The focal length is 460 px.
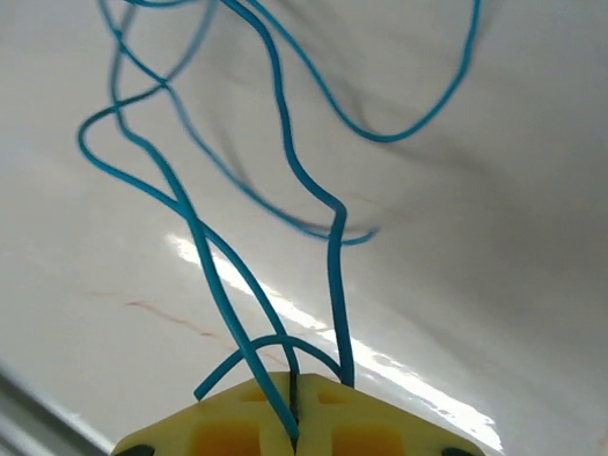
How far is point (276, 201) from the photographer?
159 millimetres

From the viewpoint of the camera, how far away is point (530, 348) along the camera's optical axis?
0.464 ft

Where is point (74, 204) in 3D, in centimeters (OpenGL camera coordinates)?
(-9.4, 1.0, -18.3)

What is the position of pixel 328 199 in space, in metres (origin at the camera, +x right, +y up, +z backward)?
(0.008, 0.009, -0.154)

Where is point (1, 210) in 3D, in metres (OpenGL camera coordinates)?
(-0.133, 0.008, -0.195)

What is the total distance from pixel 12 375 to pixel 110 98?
0.453 ft

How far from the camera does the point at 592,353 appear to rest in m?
0.137

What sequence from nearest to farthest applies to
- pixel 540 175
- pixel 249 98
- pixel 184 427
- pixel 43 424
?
1. pixel 184 427
2. pixel 540 175
3. pixel 249 98
4. pixel 43 424

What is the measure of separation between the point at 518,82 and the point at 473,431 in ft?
0.363

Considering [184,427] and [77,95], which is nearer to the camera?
[184,427]

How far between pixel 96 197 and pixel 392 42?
12.5cm

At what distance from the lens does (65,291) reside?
19.0 cm

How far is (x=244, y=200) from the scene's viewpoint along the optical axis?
6.38 inches

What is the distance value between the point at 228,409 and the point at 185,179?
11.0 cm

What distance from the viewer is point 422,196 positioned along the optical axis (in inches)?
5.70

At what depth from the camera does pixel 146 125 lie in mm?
169

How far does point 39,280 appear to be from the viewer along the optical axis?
0.194m

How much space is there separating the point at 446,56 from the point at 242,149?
7.2 centimetres

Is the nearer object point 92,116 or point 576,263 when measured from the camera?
point 576,263

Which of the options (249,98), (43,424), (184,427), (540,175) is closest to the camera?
(184,427)

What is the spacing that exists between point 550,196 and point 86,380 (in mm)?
193

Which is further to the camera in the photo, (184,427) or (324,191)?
(324,191)

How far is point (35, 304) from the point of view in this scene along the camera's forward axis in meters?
0.196
